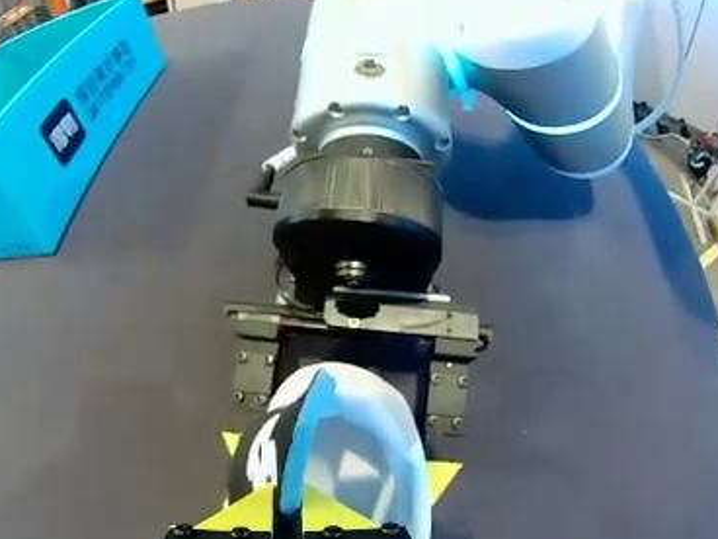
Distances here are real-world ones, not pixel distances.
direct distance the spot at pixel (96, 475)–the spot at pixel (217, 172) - 281 mm.
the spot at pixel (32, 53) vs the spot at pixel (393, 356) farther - The spot at pixel (32, 53).
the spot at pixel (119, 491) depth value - 203 mm.
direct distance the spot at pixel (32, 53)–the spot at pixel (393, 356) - 702 mm.
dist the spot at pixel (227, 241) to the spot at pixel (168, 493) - 196 mm.
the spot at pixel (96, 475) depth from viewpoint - 207 mm.
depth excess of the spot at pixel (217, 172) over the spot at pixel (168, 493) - 160 mm.
